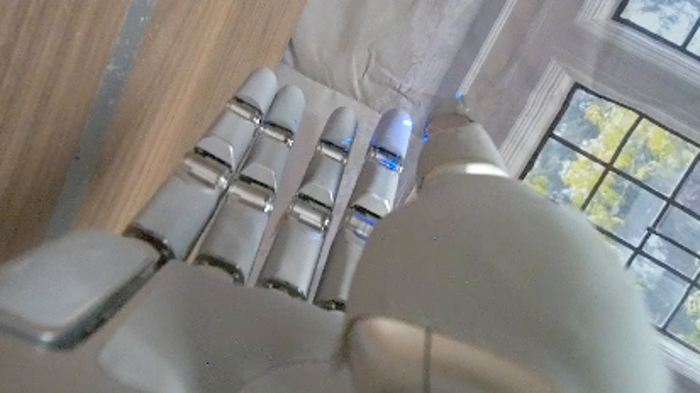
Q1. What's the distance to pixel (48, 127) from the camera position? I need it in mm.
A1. 160 mm

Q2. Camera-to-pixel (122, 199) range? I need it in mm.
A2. 244 mm

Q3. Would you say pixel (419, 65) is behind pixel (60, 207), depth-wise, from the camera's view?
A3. yes

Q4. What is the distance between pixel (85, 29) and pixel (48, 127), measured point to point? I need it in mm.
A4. 46 mm

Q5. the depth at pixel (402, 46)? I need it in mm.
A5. 432 mm

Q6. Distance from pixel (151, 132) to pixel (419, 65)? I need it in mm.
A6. 296 mm

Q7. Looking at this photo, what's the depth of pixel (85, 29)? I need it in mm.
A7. 158 mm

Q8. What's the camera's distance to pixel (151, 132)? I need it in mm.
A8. 244 mm

